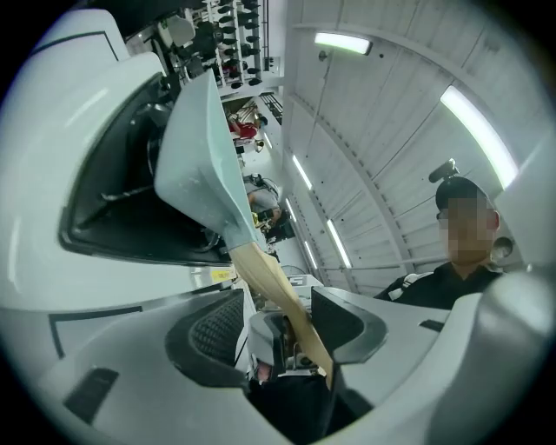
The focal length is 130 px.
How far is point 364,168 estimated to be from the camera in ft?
6.51

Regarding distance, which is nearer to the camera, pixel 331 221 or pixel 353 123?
pixel 353 123

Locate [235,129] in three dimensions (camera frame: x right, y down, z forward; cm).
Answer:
(-82.6, -185.0, 215.2)

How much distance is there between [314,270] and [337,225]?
1.92 meters

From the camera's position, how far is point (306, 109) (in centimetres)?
249.1

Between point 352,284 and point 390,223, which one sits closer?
point 390,223

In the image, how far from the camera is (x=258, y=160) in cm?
438.9

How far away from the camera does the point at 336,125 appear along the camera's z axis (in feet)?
7.07

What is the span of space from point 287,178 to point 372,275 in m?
3.87

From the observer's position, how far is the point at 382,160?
5.156 feet

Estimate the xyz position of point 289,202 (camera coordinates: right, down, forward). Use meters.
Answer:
(0.414, -0.783, 4.647)

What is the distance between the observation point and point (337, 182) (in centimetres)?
282.4

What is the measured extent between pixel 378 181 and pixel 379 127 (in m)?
0.85

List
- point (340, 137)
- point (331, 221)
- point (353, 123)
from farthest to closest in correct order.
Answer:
point (331, 221)
point (340, 137)
point (353, 123)

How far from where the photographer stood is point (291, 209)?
4.64 m

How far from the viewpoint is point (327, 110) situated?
2148 millimetres

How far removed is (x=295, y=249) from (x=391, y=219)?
3302 millimetres
